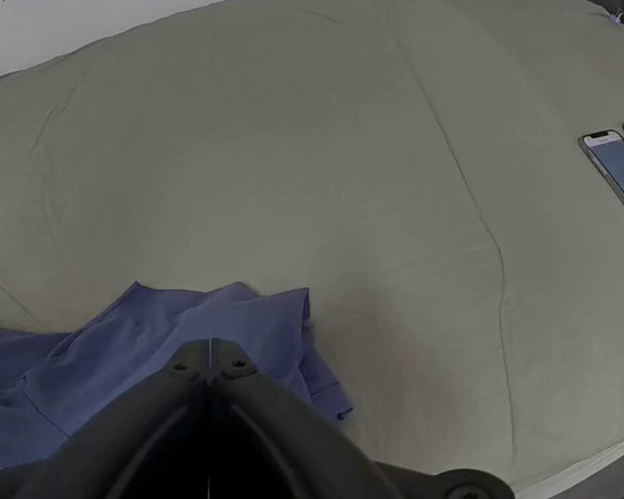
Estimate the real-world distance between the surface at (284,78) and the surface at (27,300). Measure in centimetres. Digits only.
45.3

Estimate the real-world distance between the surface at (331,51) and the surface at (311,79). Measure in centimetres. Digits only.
9.2

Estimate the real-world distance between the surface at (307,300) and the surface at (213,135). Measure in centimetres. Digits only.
26.8

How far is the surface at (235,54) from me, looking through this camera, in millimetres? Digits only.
601

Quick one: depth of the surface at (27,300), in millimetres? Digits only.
318

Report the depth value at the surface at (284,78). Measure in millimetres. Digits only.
516

